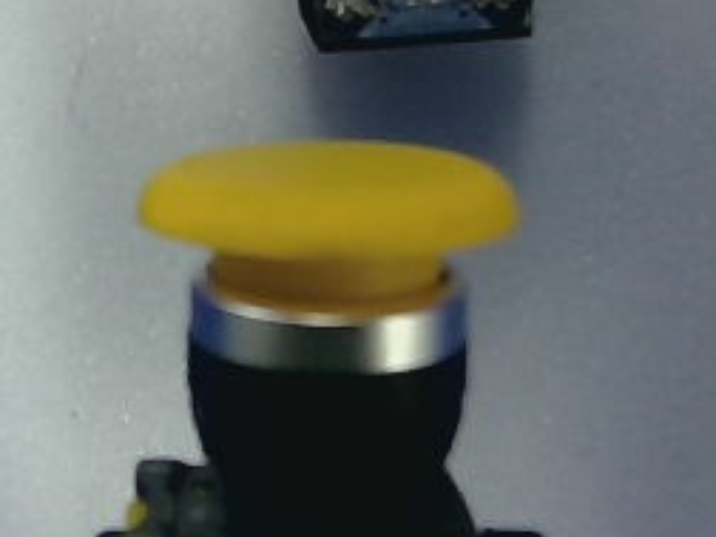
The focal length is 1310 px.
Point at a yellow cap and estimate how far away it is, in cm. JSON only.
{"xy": [313, 225], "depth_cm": 14.3}
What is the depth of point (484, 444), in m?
0.233
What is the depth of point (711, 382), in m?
0.230
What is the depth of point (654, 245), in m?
0.228
